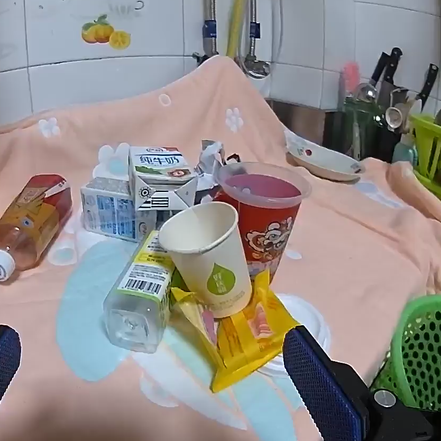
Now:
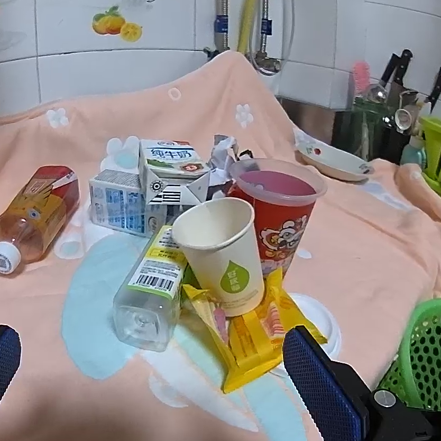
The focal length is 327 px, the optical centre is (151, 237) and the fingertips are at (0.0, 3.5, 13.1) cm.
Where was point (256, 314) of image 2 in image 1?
[243, 315]
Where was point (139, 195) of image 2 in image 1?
[129, 201]
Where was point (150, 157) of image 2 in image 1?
[138, 164]
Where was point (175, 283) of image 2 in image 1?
[162, 286]
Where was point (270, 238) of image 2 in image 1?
[257, 240]
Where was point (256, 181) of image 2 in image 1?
[242, 185]
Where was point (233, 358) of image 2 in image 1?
[220, 358]
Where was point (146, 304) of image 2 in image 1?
[136, 307]
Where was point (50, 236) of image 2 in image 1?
[44, 243]
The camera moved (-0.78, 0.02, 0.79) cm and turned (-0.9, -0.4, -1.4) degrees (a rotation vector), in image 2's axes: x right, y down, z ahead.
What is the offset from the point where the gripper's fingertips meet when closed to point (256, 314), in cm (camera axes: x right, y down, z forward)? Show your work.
In image 1: (243, 315)
Lens distortion: small
Corrected for the turn = (243, 315) rotated by (0.9, 0.4, 1.4) degrees = (243, 312)
Disparity in x = 243 - 256 = -13 px
Pixels from centre = 243 - 151 = 92 px
Depth = (focal length · move right - pixels from centre · move ahead) / disparity = (327 · (-0.78) - 92 · 0.79) / (-13) = (-255.06 - 72.68) / (-13) = -327.74 / (-13) = 25.2 cm
Right of the camera ≈ 8.5 cm
Down from the camera ≈ 6.3 cm
From the fingertips = (right, down, depth) - fingertips = (8.5, 6.3, 25.2) - (0.0, 3.5, 13.1) = (8.5, 2.8, 12.1) cm
Between the fingers? no
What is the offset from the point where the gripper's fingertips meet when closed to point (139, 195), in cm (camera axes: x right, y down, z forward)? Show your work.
In image 1: (129, 201)
Lens distortion: small
Corrected for the turn = (129, 201) rotated by (0.9, 0.4, 1.4) degrees = (132, 195)
Disparity in x = 132 - 139 = -7 px, too small to triangulate
Depth ≈ 37.2 cm
Right of the camera = (x - centre x) · depth / focal length = (139 - 151) · 37.2 / 327 = -1.4 cm
Down from the camera = (y - centre y) · depth / focal length = (195 - 237) · 37.2 / 327 = -4.8 cm
From the fingertips = (right, down, depth) - fingertips = (-1.4, -4.8, 37.2) - (0.0, 3.5, 13.1) = (-1.4, -8.3, 24.1) cm
Between the fingers? no
